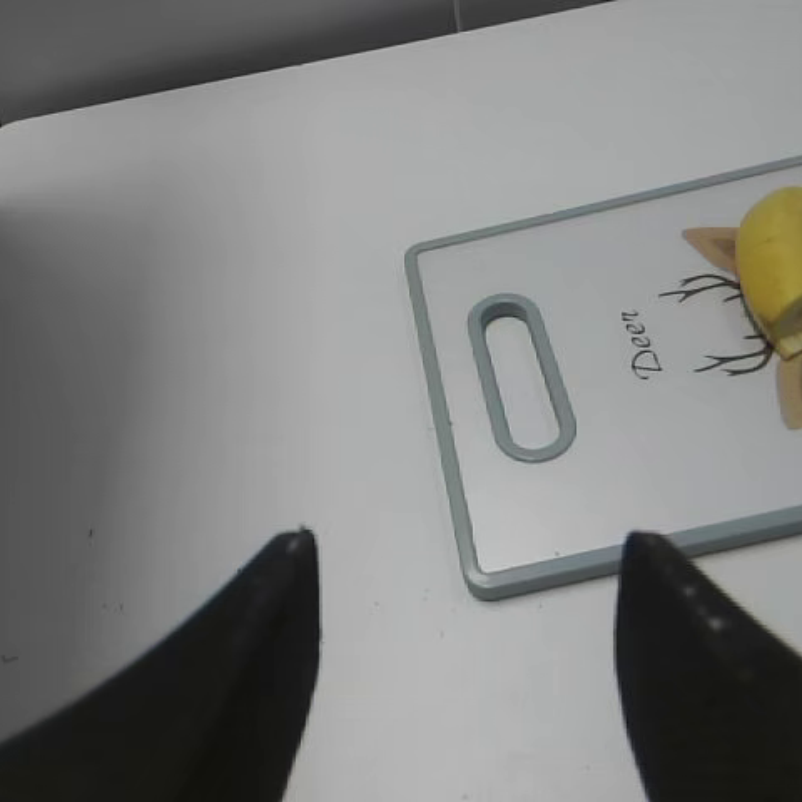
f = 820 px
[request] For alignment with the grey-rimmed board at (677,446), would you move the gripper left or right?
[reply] Right
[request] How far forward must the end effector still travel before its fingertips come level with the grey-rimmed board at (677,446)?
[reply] About 23.4 cm
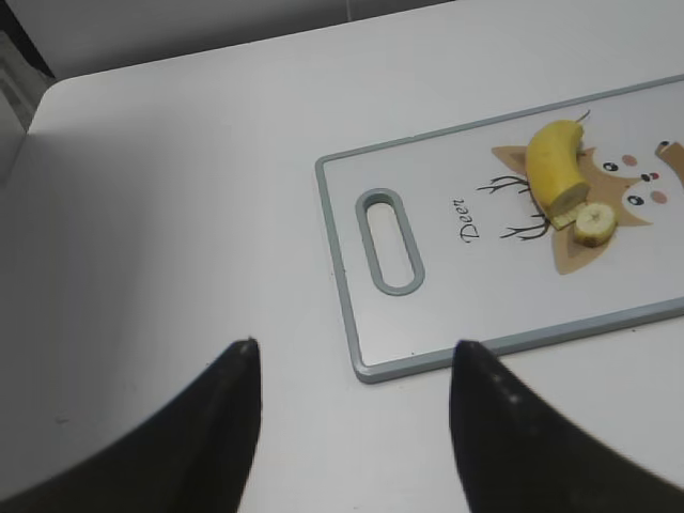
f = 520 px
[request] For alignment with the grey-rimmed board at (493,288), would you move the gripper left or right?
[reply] Right
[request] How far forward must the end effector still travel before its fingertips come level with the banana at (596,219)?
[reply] About 26.4 cm
